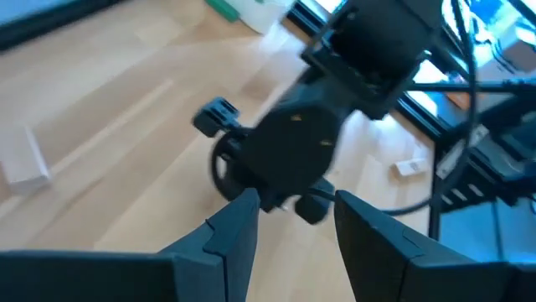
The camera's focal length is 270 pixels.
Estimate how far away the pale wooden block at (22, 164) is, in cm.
27.4
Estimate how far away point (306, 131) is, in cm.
17.4
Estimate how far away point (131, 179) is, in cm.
33.8
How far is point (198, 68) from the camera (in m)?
0.474
